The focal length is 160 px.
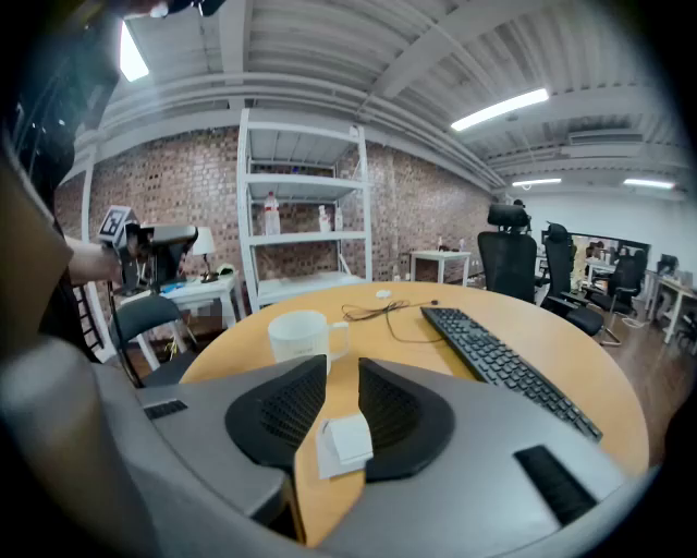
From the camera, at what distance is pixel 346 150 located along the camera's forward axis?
127.4cm

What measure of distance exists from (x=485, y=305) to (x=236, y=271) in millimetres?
1658

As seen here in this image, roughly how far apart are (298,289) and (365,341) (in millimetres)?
951

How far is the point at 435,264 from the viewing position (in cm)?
257.3

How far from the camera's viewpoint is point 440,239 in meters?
2.456

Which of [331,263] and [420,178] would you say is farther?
[420,178]

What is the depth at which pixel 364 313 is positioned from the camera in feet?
1.553

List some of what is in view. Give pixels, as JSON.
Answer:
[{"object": "cup", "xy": [300, 334]}]

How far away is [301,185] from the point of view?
3.552 ft

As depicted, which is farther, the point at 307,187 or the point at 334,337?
the point at 307,187

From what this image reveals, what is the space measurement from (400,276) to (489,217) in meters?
1.503

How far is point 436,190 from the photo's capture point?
7.701 feet

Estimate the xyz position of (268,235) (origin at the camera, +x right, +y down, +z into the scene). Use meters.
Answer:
(-0.508, -0.272, 0.971)

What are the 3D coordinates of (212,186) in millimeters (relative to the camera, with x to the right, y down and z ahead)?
(-1302, -884, 1195)

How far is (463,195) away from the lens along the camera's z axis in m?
2.696

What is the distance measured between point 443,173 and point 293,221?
2.690m

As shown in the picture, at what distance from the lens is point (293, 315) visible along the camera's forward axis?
263 millimetres

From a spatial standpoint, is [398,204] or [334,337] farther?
[398,204]
